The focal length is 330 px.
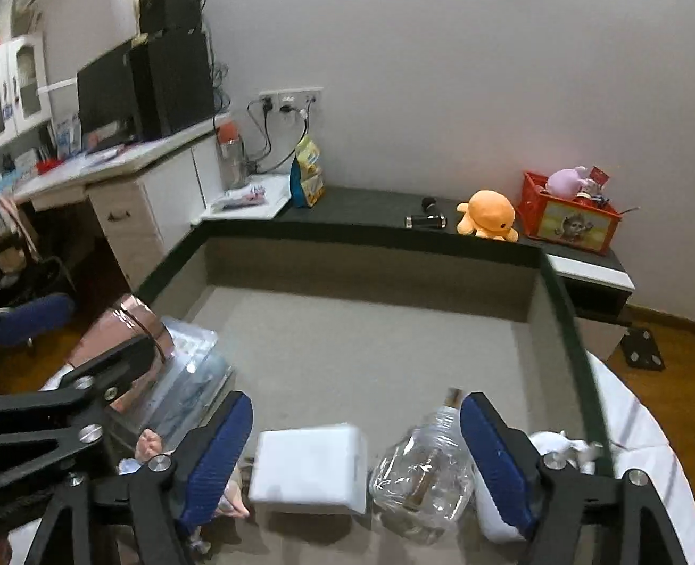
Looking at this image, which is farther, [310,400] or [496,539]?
[310,400]

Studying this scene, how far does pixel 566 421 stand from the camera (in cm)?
13.1

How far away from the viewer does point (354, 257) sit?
244 mm

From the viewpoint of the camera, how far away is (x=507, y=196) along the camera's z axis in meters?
1.06

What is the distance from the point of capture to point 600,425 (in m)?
0.10

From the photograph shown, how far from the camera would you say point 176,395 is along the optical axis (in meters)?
0.15

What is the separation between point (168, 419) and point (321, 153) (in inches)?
44.89

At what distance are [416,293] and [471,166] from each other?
0.97 m

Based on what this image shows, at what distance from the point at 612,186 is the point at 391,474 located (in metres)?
1.31

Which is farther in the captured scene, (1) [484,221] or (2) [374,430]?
(1) [484,221]

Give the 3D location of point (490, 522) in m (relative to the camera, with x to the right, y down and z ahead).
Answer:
(0.061, 0.101, 0.102)

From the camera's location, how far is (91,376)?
0.09 metres

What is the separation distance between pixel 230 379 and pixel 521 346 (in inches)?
7.84

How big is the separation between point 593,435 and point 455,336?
0.401ft

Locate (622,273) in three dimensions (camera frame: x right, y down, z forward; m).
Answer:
(0.867, -0.052, 0.772)

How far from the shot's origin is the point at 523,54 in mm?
741

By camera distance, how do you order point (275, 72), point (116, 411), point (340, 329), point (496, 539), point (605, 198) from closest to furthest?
point (496, 539) < point (116, 411) < point (340, 329) < point (605, 198) < point (275, 72)

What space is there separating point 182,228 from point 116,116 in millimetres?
696

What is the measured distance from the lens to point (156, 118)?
82.7 cm

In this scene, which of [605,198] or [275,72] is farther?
[275,72]

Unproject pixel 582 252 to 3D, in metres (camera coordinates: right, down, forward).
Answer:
(0.749, -0.115, 0.856)

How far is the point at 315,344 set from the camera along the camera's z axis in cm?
21.6

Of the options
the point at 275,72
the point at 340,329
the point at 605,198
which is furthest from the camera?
the point at 275,72
